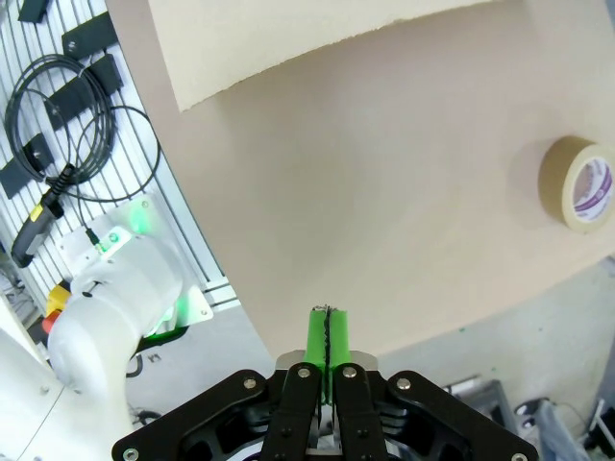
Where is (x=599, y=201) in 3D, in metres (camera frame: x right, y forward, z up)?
(0.356, 0.316, 0.046)

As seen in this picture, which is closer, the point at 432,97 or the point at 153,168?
the point at 432,97

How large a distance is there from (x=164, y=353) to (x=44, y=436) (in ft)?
4.895

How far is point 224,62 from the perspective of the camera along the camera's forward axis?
179mm

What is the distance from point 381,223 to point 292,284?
124mm

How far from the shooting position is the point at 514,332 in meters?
1.532

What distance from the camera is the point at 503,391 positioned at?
1.667 metres

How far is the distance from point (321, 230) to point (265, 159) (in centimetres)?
9.6

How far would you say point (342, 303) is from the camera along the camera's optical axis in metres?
0.411

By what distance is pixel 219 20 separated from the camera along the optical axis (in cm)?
17.8

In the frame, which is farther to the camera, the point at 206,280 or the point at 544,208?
the point at 206,280

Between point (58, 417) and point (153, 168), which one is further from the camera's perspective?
point (153, 168)

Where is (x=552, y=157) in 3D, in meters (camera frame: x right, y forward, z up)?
(0.287, 0.330, 0.095)

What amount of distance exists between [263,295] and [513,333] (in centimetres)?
164.3

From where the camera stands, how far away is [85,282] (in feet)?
1.285

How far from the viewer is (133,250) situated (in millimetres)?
477

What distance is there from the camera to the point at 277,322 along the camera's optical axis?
419 millimetres

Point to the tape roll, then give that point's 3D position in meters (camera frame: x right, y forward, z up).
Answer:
[578, 183], at (0.327, 0.326, 0.066)
